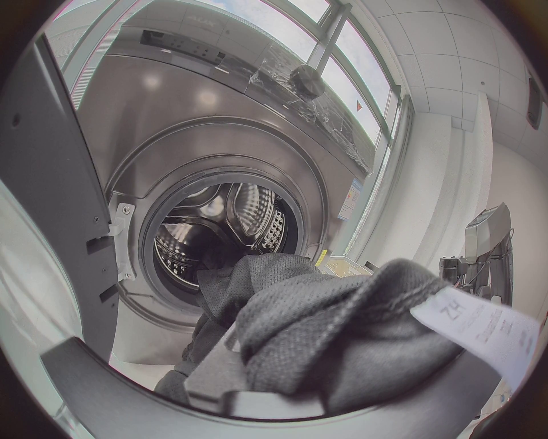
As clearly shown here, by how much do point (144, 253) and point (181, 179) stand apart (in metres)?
0.127

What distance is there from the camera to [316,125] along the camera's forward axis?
225mm

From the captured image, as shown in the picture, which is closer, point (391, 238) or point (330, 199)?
point (330, 199)

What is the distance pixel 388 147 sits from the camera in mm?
1691

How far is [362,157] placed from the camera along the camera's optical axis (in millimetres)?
311

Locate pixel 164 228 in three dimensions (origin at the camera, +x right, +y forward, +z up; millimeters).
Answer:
(-371, 435, -34)

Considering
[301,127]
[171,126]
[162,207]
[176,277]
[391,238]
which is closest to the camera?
[171,126]

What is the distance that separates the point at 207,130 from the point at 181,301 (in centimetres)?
30.2

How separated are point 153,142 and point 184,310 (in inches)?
11.92

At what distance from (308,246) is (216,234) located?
1.100 ft

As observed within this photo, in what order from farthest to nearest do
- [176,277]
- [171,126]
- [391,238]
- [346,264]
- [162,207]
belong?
[391,238]
[346,264]
[176,277]
[162,207]
[171,126]

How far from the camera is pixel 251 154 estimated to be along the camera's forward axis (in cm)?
20.9

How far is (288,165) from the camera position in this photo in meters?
0.246

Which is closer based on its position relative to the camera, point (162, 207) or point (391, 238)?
point (162, 207)

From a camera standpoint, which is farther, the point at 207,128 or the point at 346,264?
the point at 346,264

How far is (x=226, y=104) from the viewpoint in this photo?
0.156 meters

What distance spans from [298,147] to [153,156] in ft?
0.703

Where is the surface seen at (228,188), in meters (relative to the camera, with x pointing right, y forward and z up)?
(-0.152, 0.482, 0.103)

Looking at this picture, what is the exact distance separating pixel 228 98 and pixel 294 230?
26.6 cm

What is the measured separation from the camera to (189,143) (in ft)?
0.529

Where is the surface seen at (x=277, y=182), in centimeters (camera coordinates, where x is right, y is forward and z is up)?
(0.6, 24.3, 6.0)

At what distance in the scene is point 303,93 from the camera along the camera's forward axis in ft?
0.613

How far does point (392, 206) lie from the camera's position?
5.929ft
